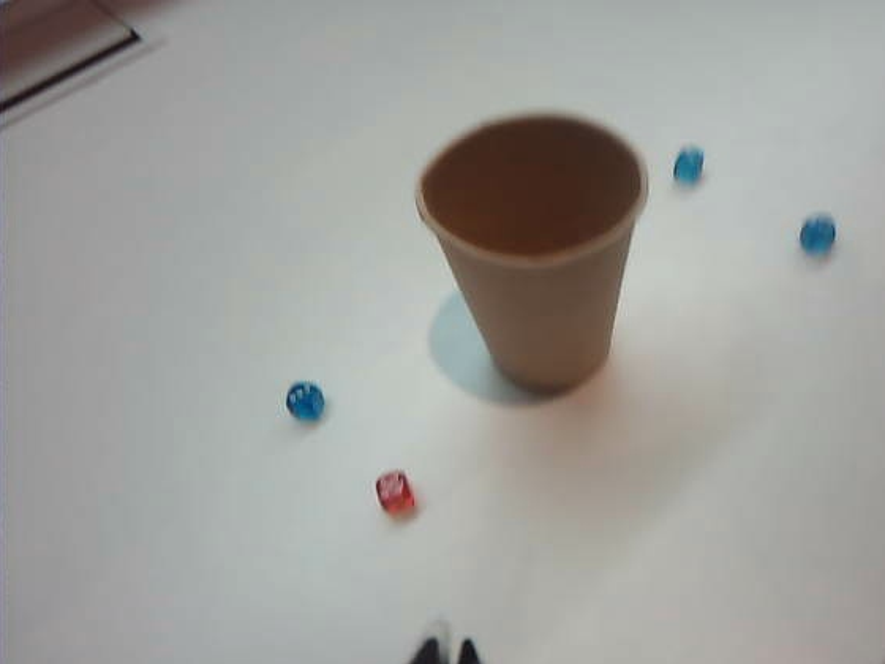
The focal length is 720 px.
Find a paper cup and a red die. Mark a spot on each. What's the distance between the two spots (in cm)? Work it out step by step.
Paper cup: pixel (536, 245), depth ≈ 29.5 cm
Red die: pixel (395, 490), depth ≈ 26.8 cm
Difference across the image ≈ 11.1 cm
Depth difference = 29.5 - 26.8 = 2.7 cm
Straight-line distance = sqrt(difference across the image^2 + depth difference^2) = sqrt(11.1^2 + 2.7^2) = 11.4 cm
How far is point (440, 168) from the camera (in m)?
0.25
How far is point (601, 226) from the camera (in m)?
0.27
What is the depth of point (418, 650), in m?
0.24
